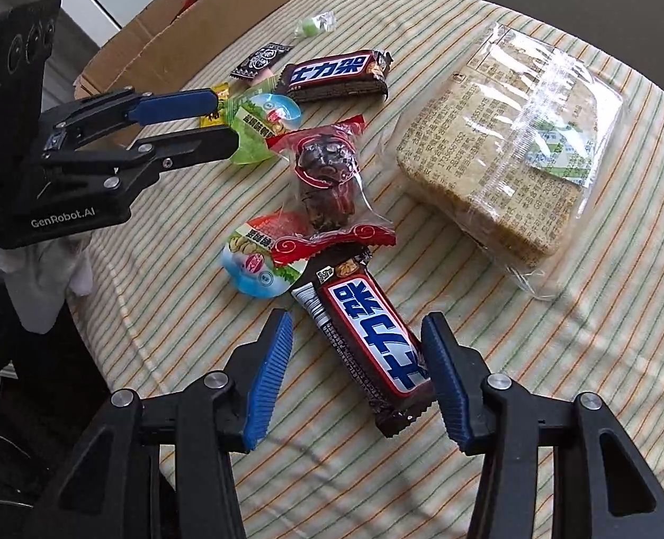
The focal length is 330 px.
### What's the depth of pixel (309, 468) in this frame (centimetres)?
13.3 centimetres, roughly.

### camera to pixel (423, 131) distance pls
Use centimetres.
The camera is 12.1 centimetres from pixel (423, 131).

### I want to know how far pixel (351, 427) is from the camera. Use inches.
5.2 inches from the camera.

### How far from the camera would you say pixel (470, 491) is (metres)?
About 0.108 metres.

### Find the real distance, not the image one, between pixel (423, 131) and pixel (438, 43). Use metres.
About 0.116 metres.

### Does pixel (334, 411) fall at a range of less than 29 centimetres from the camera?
Yes.

